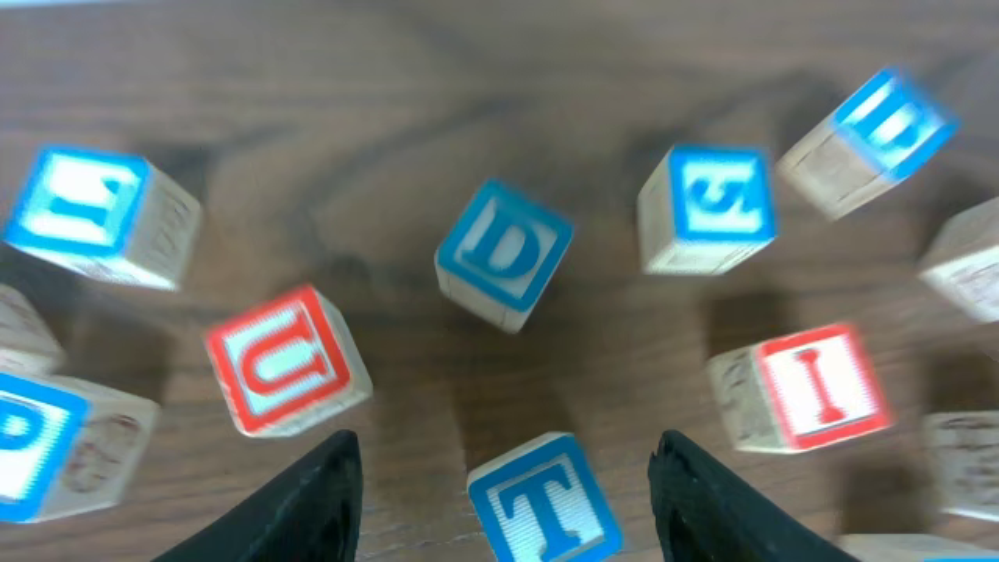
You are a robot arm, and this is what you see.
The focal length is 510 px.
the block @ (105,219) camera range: 13.6 cm
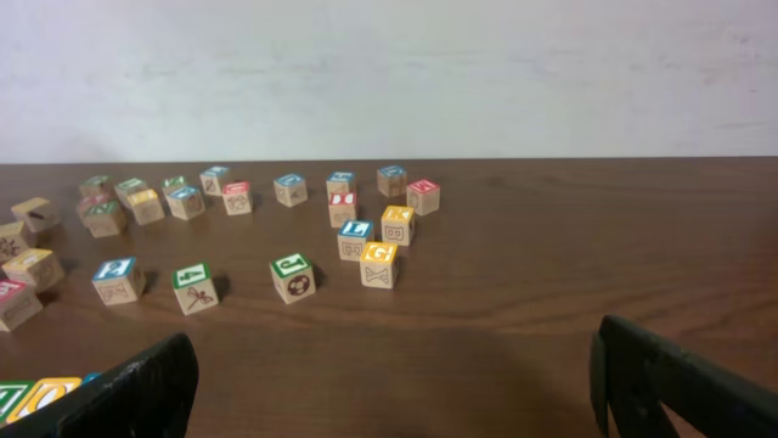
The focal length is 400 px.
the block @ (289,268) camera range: 34.4 cm
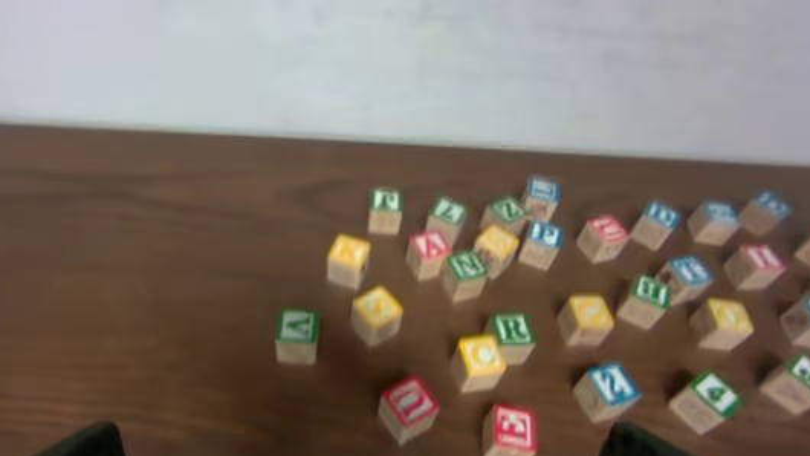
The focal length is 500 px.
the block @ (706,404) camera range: 35.8 cm
